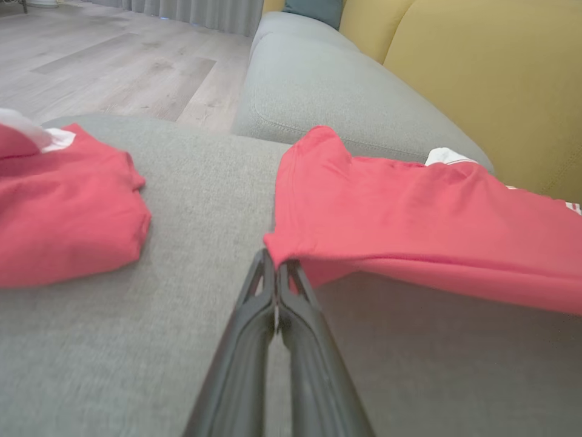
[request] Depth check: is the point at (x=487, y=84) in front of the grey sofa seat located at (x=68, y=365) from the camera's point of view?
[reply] No
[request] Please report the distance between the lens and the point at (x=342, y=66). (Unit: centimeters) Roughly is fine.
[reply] Roughly 90 cm.
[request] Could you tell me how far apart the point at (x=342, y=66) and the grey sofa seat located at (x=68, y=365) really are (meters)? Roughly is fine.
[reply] I get 0.96 m.
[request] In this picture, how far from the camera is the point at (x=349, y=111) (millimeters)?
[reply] 602 mm or so.
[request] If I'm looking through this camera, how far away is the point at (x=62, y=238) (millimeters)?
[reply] Depth: 135 mm.
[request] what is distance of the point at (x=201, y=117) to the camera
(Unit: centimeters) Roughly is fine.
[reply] It's about 129 cm away.
